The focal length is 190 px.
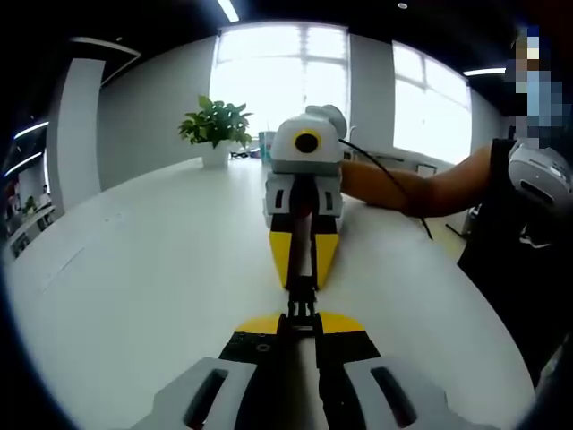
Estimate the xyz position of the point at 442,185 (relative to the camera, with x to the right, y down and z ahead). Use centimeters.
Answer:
(28.6, -7.6, 28.0)

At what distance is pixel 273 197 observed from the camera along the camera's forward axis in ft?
0.612

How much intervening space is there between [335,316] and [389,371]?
0.167 feet

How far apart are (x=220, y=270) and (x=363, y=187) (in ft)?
0.853

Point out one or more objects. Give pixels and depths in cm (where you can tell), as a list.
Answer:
- white table (134, 296)
- potted green plant (215, 127): 70.8 cm

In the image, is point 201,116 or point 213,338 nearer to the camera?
point 213,338

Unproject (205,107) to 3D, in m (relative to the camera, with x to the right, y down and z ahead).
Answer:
(-0.435, -0.569, 0.715)

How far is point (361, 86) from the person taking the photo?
1.776 metres

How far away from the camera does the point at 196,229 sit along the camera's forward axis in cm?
24.7

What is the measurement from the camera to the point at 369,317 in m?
0.126

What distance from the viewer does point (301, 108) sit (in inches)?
78.54

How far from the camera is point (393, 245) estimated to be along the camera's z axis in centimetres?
22.5

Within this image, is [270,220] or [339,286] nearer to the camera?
[339,286]

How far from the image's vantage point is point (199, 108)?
1828 millimetres

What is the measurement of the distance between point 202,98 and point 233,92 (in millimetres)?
1590

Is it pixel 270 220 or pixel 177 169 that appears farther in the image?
pixel 177 169

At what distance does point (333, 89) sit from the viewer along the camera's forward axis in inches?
73.88

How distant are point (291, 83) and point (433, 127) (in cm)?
207.7
